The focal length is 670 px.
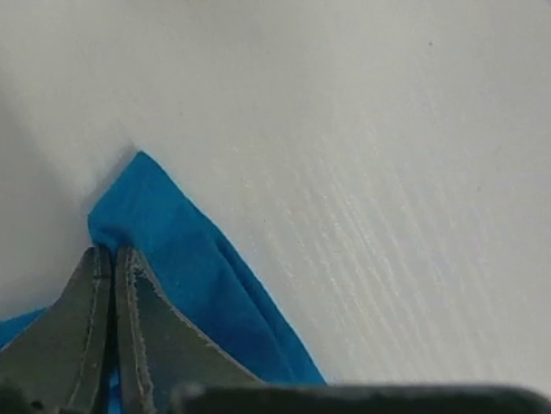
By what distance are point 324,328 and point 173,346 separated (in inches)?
3.51

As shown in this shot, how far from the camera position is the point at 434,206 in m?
0.182

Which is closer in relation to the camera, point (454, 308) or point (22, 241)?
point (22, 241)

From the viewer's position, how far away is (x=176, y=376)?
0.078 metres

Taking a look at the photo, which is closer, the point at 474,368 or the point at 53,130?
the point at 53,130

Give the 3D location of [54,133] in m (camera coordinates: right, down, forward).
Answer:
(-0.049, -0.016, 0.143)

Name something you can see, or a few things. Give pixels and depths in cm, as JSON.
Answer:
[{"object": "blue t-shirt", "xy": [172, 232], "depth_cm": 15.3}]

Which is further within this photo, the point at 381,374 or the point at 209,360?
the point at 381,374

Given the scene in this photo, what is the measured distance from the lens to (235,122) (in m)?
0.160

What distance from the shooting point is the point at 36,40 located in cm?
14.0

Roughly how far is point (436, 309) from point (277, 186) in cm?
5.4

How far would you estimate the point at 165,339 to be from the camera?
0.091 m

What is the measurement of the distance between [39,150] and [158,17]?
0.041m

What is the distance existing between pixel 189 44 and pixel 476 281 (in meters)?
0.097

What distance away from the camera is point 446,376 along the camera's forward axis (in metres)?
0.188

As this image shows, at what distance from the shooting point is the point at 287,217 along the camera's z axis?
0.167 m

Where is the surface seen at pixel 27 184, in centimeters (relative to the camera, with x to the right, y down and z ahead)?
(-5.5, -0.5, 14.2)

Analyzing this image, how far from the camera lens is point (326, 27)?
166mm
